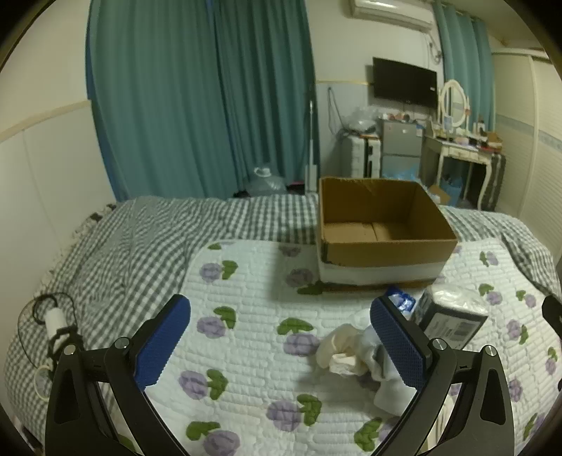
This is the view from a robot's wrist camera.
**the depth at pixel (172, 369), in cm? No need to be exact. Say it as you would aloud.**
Twenty-five centimetres.

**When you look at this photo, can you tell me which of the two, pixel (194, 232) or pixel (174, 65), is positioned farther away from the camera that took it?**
Pixel (174, 65).

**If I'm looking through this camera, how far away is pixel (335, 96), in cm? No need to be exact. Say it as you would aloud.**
One hundred seventy-two centimetres.

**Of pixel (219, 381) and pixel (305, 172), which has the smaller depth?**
Pixel (219, 381).

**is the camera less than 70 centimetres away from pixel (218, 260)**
Yes.

